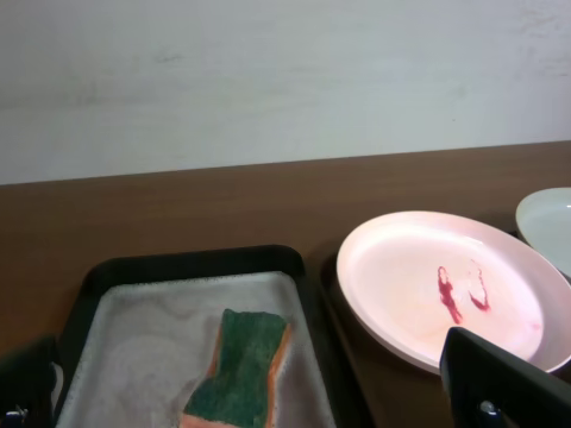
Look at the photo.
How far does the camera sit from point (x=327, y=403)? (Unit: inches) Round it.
around 10 in
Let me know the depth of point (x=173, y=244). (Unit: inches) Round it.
around 17 in
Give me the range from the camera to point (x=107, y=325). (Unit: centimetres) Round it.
around 30 cm
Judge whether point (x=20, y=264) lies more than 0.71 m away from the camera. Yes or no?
no
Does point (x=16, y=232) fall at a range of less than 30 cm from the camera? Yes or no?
no
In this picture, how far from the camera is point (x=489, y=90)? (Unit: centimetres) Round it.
around 65 cm
